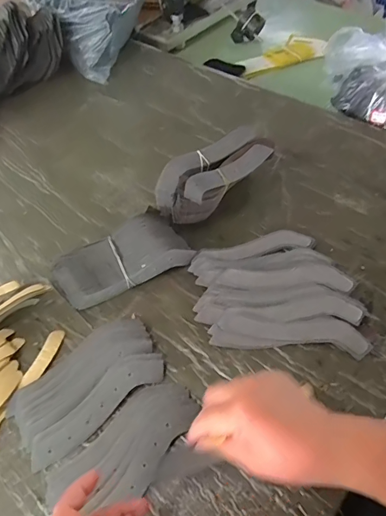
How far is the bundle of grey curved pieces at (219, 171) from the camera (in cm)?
58.3
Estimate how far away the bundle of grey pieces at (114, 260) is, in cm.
53.9
